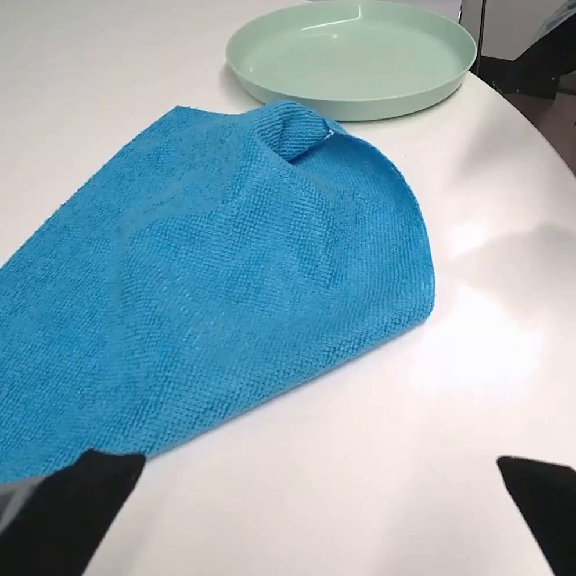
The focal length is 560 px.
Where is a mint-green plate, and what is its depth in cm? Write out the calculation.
Pixel: (353, 59)
Edges: (226, 58), (472, 62)
Span in the image = √((472 − 226)² + (62 − 58)²) = 246 px
True span ≈ 18.3 cm
Distance from the camera = focal length × true span / span in the image = 560 × 18.3 / 246 = 41.7 cm
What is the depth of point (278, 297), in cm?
26.2
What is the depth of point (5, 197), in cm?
32.6
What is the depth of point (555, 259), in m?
0.279
